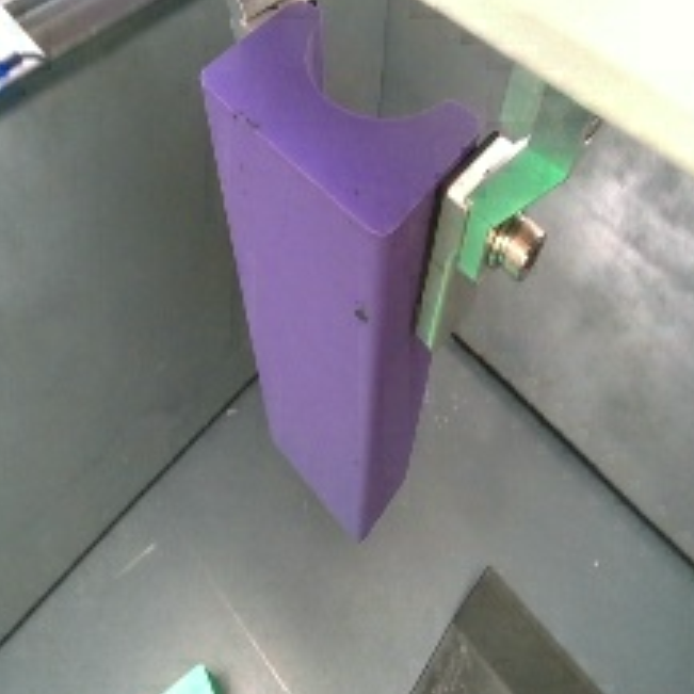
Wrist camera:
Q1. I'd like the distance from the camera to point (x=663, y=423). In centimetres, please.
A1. 38.2

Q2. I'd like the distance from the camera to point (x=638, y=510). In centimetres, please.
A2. 39.7

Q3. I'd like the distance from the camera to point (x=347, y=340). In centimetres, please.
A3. 14.5

